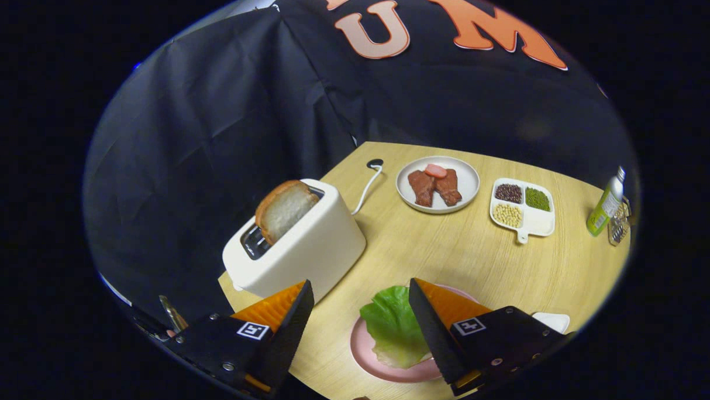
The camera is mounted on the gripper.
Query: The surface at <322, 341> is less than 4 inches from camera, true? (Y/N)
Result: N
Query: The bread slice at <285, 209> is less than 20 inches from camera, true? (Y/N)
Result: Y
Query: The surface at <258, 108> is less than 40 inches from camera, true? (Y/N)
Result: Y
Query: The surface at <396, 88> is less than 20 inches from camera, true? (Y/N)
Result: N
